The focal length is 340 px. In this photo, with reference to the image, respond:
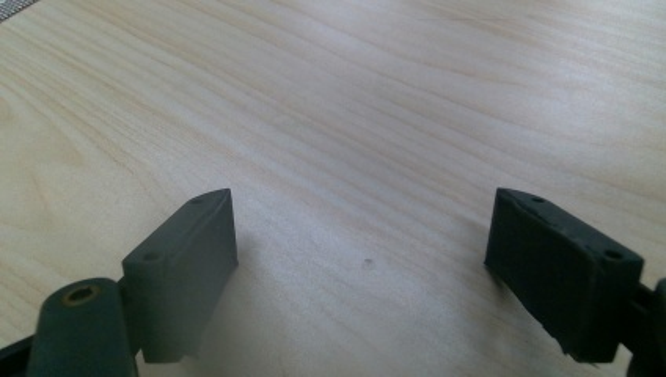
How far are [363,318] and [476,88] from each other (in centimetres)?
10.0

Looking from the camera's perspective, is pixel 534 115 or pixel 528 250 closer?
pixel 528 250

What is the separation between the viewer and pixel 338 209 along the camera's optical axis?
11.1 cm

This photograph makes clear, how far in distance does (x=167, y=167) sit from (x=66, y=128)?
0.152ft

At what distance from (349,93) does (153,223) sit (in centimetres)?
8.5

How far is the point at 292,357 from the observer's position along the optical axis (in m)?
0.09

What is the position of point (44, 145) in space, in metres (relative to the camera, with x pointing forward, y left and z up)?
(0.124, 0.105, 0.015)

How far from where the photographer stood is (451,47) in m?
0.15

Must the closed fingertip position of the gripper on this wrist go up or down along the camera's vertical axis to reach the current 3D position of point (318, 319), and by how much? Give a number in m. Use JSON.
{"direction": "down", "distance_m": 0.030}

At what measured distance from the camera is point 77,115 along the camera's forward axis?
13.1 cm

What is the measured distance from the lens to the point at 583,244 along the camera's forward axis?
64mm

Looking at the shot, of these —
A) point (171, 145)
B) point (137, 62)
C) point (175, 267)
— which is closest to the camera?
point (175, 267)

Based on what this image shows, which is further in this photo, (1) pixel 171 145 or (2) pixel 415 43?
(2) pixel 415 43

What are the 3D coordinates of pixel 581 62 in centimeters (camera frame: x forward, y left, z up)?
(14.5, -10.7, 5.4)

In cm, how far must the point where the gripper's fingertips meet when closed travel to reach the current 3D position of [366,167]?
1.5

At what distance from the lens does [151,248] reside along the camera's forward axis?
2.44 inches

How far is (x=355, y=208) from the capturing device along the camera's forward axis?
11.2 cm

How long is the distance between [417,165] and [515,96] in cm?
5.5

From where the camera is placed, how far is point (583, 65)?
0.474ft

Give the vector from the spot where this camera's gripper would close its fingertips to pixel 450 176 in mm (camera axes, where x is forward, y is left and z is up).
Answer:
(5, -32, 10)

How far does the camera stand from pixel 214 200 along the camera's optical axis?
0.08m

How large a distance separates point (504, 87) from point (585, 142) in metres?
0.04

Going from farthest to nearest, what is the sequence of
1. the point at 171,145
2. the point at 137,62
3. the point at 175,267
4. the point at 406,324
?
the point at 137,62
the point at 171,145
the point at 406,324
the point at 175,267

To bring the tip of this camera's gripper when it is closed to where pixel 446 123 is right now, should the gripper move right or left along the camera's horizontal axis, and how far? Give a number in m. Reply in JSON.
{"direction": "right", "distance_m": 0.035}

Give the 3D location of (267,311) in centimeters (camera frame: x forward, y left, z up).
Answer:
(9.6, 1.8, -3.5)

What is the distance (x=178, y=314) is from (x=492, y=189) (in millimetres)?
100
